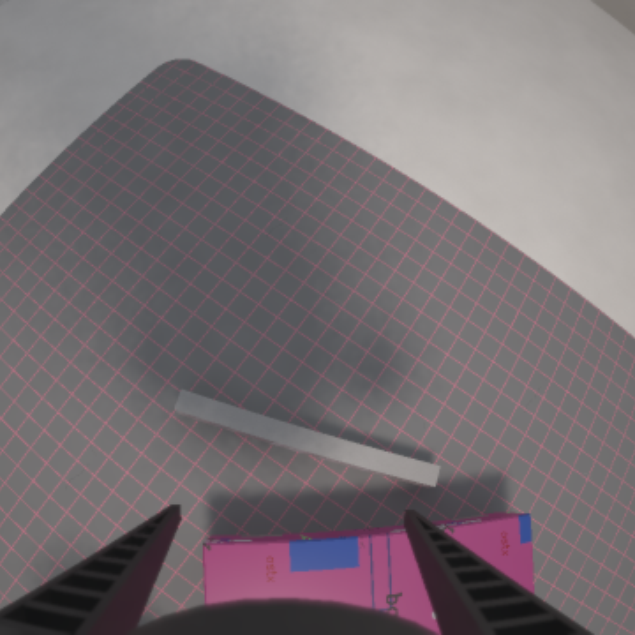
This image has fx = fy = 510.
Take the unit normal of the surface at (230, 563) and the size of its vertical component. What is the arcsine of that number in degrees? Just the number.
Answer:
90
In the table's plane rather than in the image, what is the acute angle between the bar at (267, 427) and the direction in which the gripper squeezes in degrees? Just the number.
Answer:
15
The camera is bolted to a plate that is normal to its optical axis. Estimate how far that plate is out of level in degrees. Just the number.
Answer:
21
